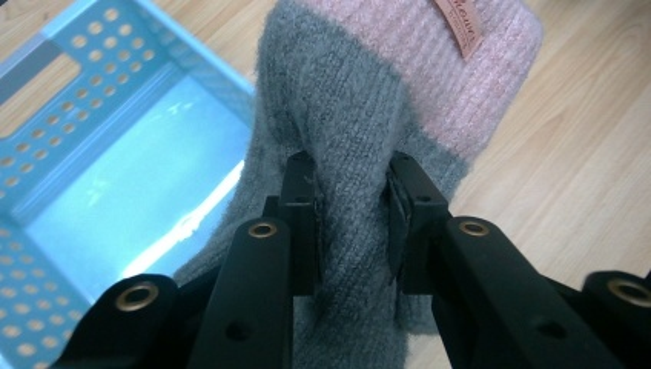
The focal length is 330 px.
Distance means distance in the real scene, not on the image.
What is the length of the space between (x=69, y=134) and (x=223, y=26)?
0.544ft

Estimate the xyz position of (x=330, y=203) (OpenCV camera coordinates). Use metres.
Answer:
(0.002, 0.006, 0.098)

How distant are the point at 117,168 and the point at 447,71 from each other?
284 millimetres

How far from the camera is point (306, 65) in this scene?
98 mm

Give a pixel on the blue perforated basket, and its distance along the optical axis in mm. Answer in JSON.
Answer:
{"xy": [92, 116], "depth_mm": 281}

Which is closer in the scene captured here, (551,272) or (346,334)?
(346,334)

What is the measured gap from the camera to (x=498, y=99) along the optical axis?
11.7cm

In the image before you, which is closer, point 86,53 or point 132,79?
point 86,53

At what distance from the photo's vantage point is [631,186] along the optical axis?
27.0cm

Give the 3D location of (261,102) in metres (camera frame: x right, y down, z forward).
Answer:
(-0.022, -0.028, 0.113)

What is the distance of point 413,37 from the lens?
0.115 meters

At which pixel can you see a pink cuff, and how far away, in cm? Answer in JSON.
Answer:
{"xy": [459, 83], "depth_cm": 11.4}

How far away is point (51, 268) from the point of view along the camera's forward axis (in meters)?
0.265

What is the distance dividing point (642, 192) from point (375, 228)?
0.972ft

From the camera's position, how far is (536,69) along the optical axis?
29.6 centimetres

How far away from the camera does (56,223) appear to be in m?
0.278

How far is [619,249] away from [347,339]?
27.5 cm

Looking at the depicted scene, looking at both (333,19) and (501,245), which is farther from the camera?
(333,19)

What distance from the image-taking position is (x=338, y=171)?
0.097 metres
